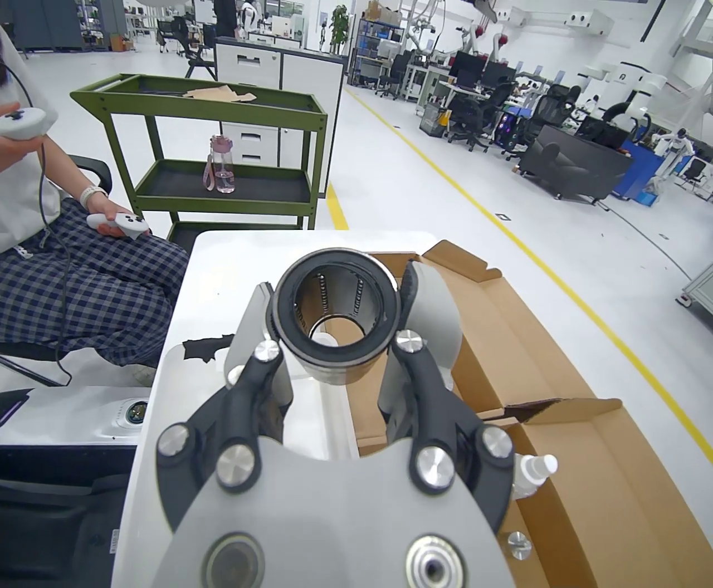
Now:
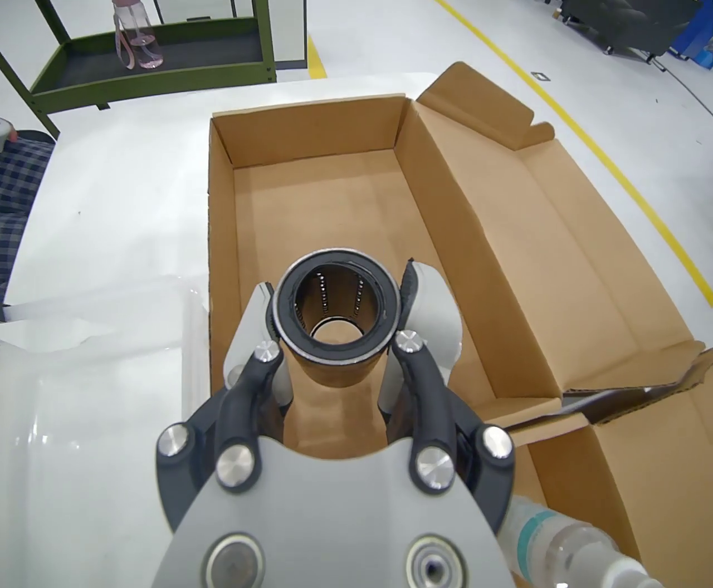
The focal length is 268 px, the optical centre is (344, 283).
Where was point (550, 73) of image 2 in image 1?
[510, 214]
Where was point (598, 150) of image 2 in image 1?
[552, 274]
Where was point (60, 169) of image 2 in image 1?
[199, 265]
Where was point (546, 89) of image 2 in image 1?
[507, 227]
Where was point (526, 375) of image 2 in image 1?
[486, 402]
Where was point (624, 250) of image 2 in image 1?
[547, 345]
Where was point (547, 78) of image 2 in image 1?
[508, 218]
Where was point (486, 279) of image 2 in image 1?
[462, 352]
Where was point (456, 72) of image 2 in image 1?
[443, 244]
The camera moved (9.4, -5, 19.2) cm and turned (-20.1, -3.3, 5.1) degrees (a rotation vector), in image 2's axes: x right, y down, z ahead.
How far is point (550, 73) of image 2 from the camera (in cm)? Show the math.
Same point in image 1: (510, 214)
Lens distortion: too large to triangulate
Depth by eye ≈ 174.5 cm
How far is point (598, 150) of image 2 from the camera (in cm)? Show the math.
Same point in image 1: (552, 274)
Lens distortion: too large to triangulate
Depth by eye ≈ 137.8 cm
